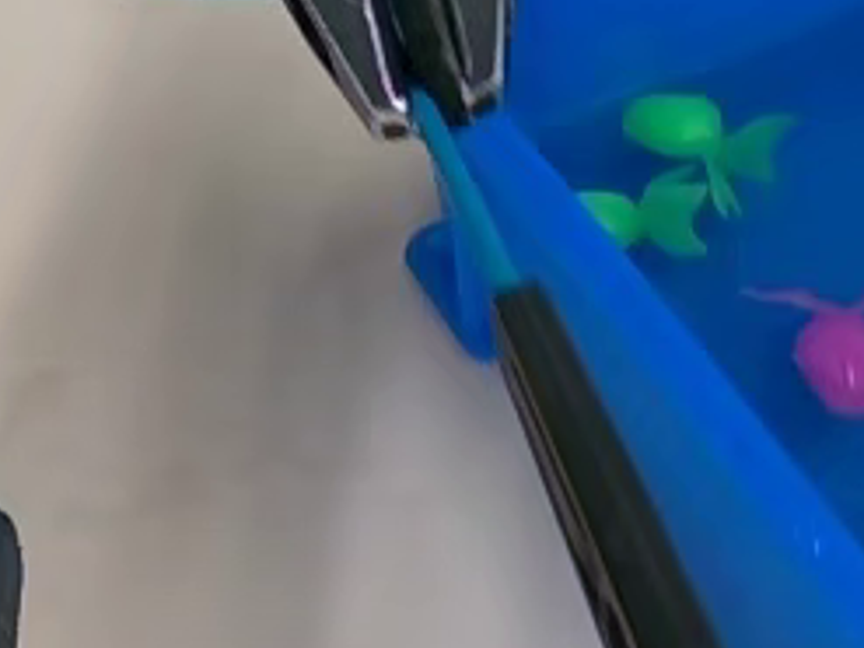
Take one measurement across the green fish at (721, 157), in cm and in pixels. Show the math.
Actual size: about 3.3 cm
Endpoints: (629, 136), (775, 170)
Apparent size = sqrt((775 - 629)^2 + (170 - 136)^2) = 150 px
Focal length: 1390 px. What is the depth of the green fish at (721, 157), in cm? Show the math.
Distance = focal length * actual size / apparent size = 1390 * 3.3 / 150 = 30.6 cm
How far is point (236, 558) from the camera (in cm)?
28.9
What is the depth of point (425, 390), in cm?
30.6
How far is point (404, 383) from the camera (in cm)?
30.8
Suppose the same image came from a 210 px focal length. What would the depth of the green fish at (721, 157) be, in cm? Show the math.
Distance = focal length * actual size / apparent size = 210 * 3.3 / 150 = 4.6 cm
